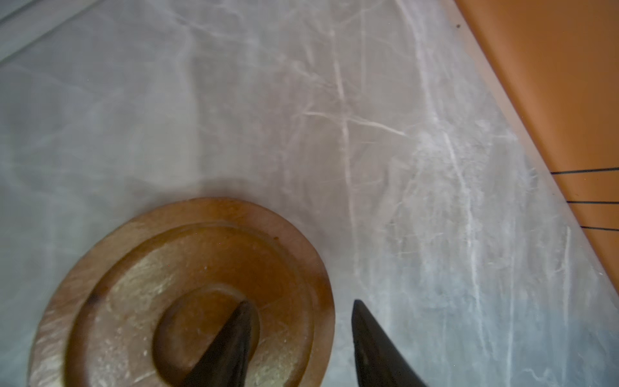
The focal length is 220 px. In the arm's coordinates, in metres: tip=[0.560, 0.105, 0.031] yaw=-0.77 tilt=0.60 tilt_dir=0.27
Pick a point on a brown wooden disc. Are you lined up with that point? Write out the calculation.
Brown wooden disc: at (140, 307)
Going straight down, the gripper lands at: (295, 308)
Error right in the image ≈ -0.061 m
Error up in the image ≈ 0.008 m
Image right, in the arm's axes = (cos(yaw), sin(yaw)) = (cos(-0.77), sin(-0.77)) = (0.718, -0.696)
Image up, in the arm's axes = (-sin(yaw), cos(yaw)) = (0.696, 0.718)
Move = error right × image right + error up × image up = -0.061 × (0.718, -0.696) + 0.008 × (0.696, 0.718) = (-0.038, 0.048) m
Goal = tip + move = (0.560, 0.105) + (-0.038, 0.048) = (0.522, 0.153) m
Distance to move = √((-0.038)² + 0.048²) = 0.061 m
Lined up (within 0.02 m)? 0.061 ≥ 0.02, so no
